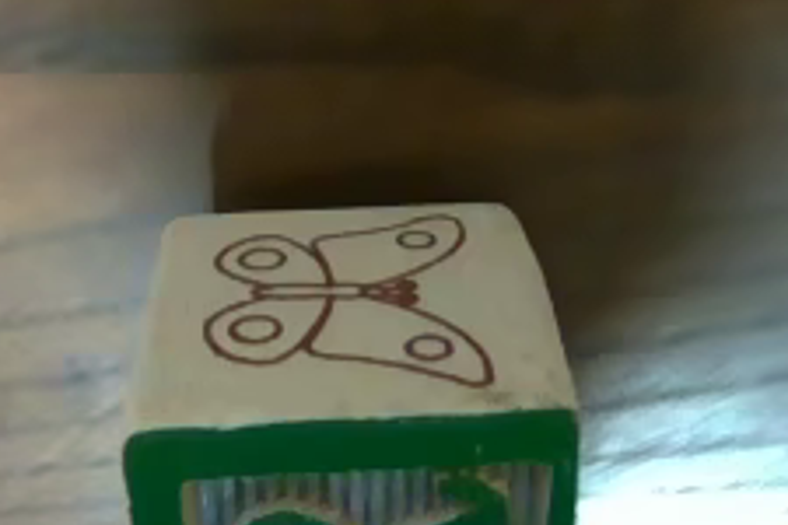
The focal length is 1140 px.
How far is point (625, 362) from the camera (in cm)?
10.0
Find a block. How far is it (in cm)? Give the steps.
Location: (355, 397)
Edge pixels: (130, 499), (570, 478)
Apparent span = √((570 - 130)² + (499 - 478)²) = 441 px
Physical span ≈ 2.9 cm
Distance from the camera = focal length · physical span / apparent span = 1140 · 2.9 / 441 = 7.5 cm
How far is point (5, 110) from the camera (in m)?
0.102
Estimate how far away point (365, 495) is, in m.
0.076
